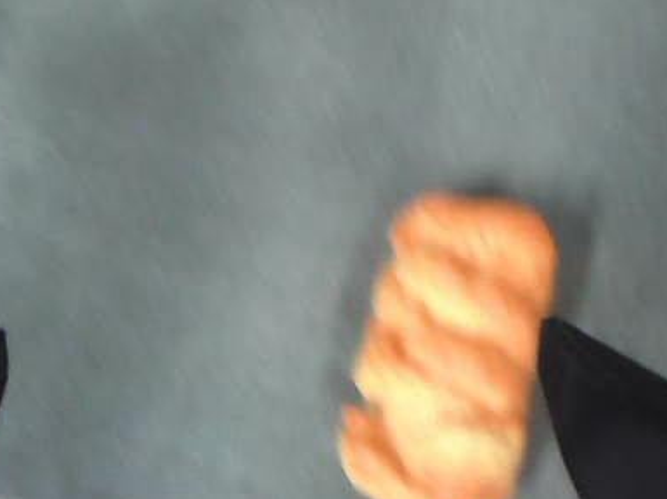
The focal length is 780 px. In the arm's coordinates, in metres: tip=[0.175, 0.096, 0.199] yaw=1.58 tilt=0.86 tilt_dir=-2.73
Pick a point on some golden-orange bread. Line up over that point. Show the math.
Golden-orange bread: pixel (453, 357)
Going straight down, the gripper lands at: (462, 419)
Offset right in the image ≈ -0.001 m
Offset up in the image ≈ 0.019 m
Image right, in the arm's axes = (cos(yaw), sin(yaw)) = (cos(1.58), sin(1.58)) = (-0.009, 1.000)
Image up, in the arm's axes = (-sin(yaw), cos(yaw)) = (-1.000, -0.009)
Move = offset right × image right + offset up × image up = -0.001 × (-0.009, 1.000) + 0.019 × (-1.000, -0.009) = (-0.019, -0.001) m
Target = tip + move = (0.175, 0.096) + (-0.019, -0.001) = (0.156, 0.095) m
Distance to move = √((-0.019)² + (-0.001)²) = 0.019 m
Lined up already (within 0.02 m)? 0.019 < 0.02, so yes
